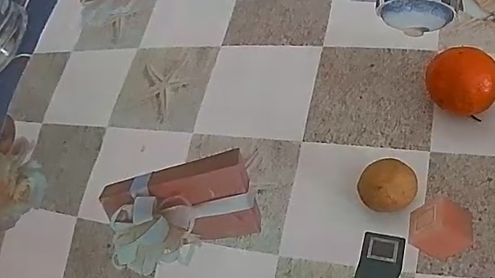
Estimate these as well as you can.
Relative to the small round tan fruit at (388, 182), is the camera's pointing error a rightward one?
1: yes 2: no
2
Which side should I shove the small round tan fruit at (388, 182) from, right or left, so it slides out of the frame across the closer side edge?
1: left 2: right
1
